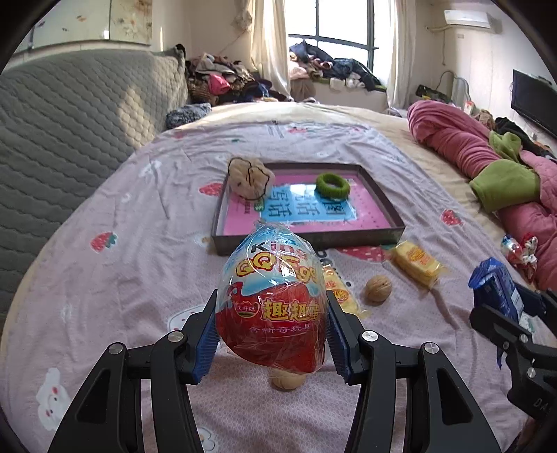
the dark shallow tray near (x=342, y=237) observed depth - 30.5 cm
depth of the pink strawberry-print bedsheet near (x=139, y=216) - 36.5 cm
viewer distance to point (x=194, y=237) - 33.1 cm
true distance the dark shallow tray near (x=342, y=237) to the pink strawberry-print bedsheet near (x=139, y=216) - 37.7 cm
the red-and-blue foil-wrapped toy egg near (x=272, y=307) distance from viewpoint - 7.9 cm
